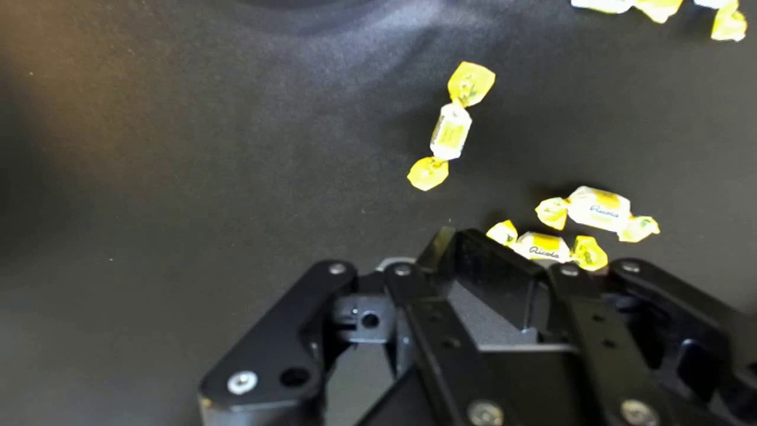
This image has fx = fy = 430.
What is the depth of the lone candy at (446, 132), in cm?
19.9
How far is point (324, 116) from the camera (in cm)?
21.3
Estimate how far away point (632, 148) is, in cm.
20.3
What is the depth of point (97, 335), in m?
0.281
